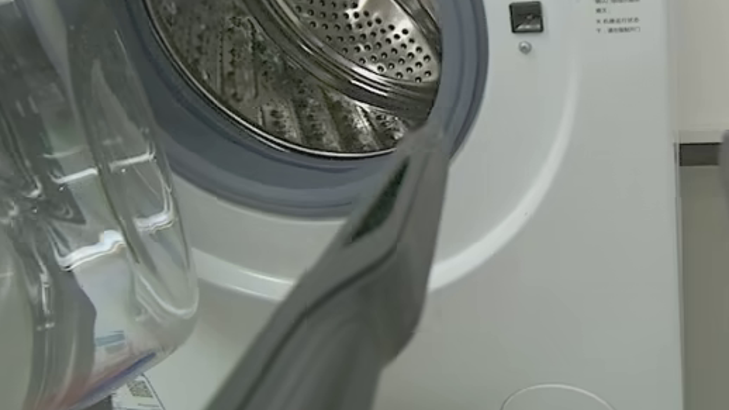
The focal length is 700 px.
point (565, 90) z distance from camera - 47.0 cm
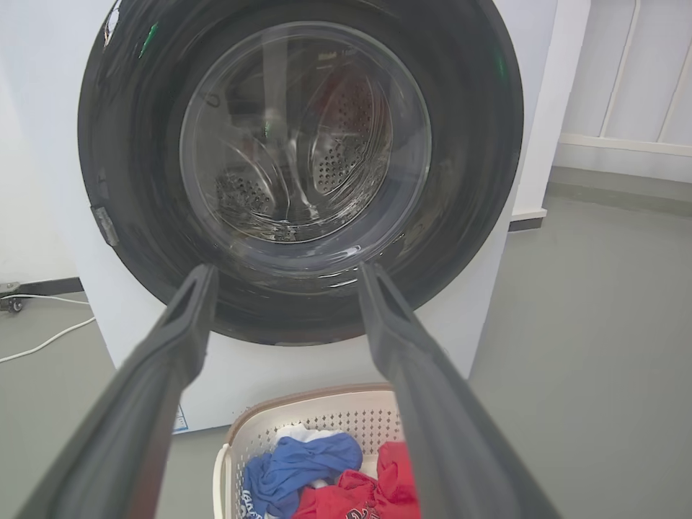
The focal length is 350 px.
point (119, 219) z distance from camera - 35.9 cm
